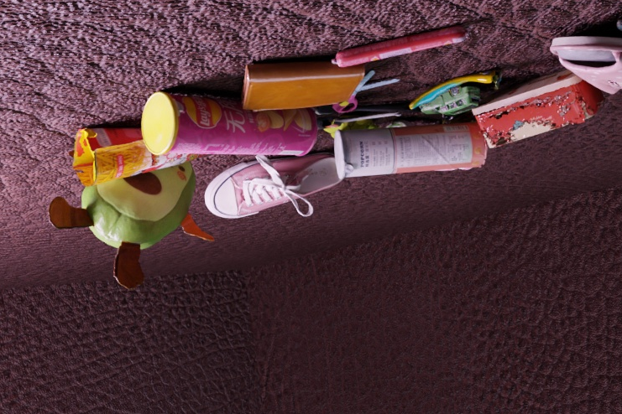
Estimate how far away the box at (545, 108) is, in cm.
107.8
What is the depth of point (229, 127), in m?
0.902
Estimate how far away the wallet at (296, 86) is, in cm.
89.1
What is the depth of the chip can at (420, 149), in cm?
111.7
